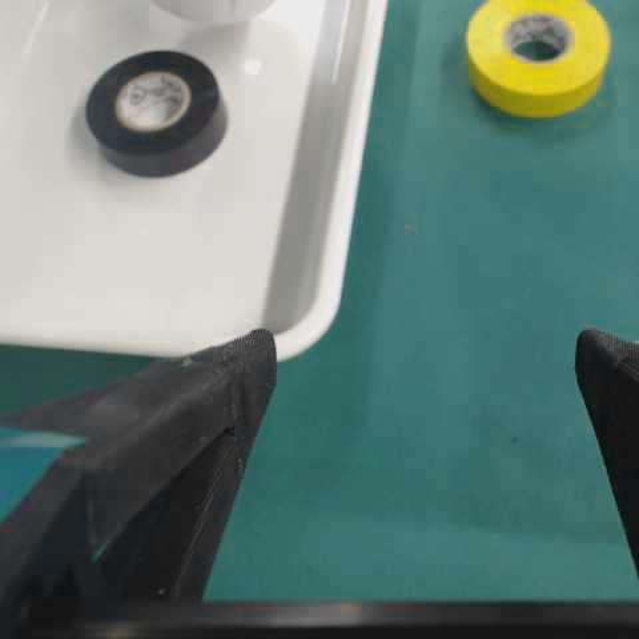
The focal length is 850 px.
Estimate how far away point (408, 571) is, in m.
0.344
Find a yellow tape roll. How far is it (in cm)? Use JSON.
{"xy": [525, 87], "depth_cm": 42.9}
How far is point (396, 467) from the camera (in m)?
0.363
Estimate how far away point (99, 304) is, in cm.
39.9
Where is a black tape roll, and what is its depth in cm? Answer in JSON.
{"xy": [155, 109], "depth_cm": 43.3}
